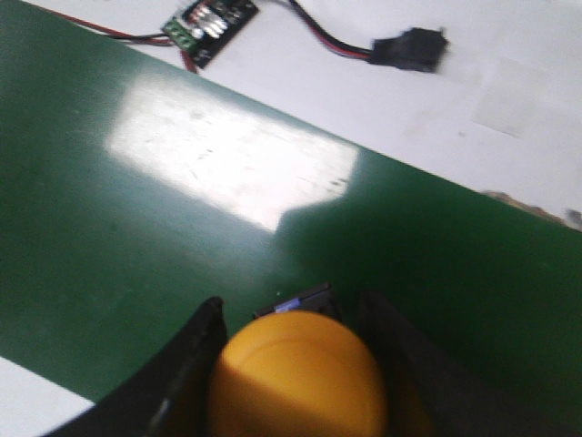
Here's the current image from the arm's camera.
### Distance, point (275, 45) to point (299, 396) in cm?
22.4

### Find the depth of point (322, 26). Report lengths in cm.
26.3

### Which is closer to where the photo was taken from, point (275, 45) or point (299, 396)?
point (299, 396)

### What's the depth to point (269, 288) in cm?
18.9

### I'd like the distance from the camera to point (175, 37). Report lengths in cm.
25.7

